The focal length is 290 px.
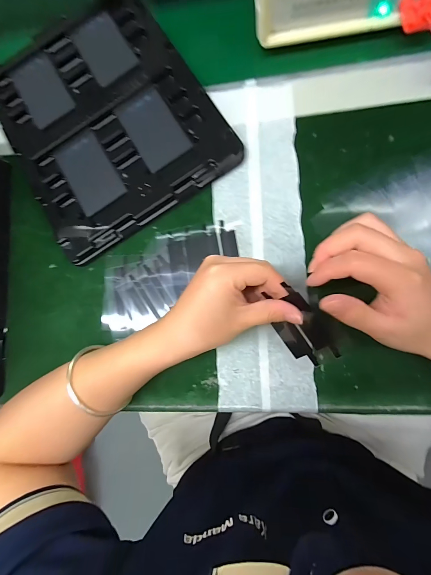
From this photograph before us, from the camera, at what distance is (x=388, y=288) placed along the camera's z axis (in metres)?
0.20

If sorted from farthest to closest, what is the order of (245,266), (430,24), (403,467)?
1. (403,467)
2. (430,24)
3. (245,266)

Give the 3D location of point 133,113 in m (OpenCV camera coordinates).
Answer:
(-0.091, -0.192, 0.311)

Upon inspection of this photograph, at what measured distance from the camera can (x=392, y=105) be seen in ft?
0.94

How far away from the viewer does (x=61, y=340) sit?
0.31 m

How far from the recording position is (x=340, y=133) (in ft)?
0.97

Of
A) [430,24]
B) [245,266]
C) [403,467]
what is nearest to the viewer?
[245,266]

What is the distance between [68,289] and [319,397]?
0.28 meters

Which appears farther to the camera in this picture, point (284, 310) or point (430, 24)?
point (430, 24)

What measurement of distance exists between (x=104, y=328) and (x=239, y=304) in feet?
0.54

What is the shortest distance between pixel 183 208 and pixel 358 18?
0.823ft

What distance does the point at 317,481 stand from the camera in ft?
0.89

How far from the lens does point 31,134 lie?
12.79 inches

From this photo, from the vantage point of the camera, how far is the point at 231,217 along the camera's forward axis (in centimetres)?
30.3

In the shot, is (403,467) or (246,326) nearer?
(246,326)

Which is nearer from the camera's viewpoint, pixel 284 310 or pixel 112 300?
pixel 284 310

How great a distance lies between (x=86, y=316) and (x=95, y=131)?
0.691 ft

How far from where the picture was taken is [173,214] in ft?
1.02

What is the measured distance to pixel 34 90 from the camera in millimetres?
330

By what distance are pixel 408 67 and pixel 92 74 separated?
0.34 meters

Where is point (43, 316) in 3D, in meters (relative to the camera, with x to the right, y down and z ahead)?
(-0.191, 0.031, 0.314)

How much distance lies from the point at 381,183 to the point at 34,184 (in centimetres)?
37.2

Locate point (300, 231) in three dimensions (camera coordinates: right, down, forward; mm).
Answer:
(86, -57, 293)
